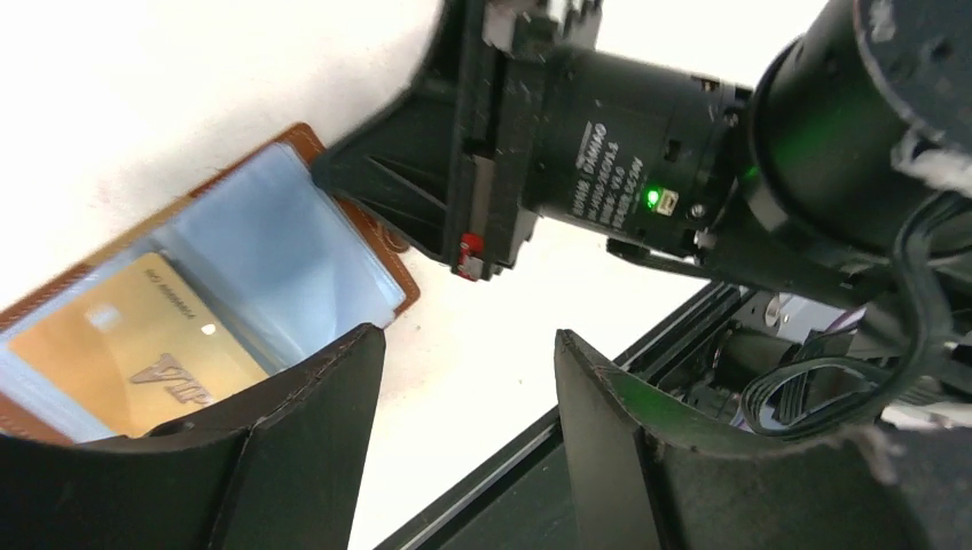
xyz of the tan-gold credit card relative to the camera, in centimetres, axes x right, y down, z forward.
(-13.5, 2.6, 19.0)
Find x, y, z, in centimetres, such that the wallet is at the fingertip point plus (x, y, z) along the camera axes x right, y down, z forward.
(-11.7, -0.2, 4.7)
